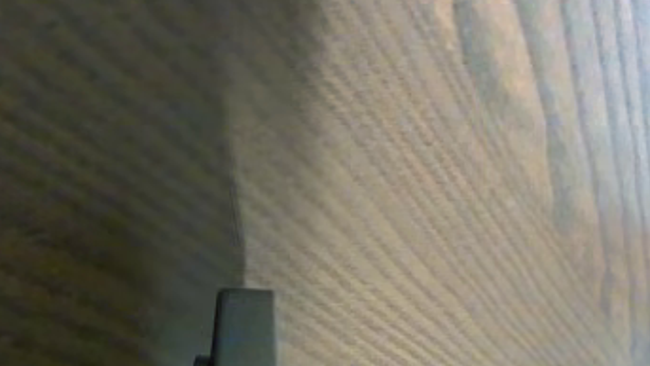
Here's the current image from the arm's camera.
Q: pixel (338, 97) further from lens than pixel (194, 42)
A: Yes
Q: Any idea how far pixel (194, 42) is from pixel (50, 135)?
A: 25 mm
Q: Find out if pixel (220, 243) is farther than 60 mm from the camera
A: Yes
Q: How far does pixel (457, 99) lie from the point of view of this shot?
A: 143 mm
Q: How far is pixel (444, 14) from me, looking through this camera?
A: 130 mm
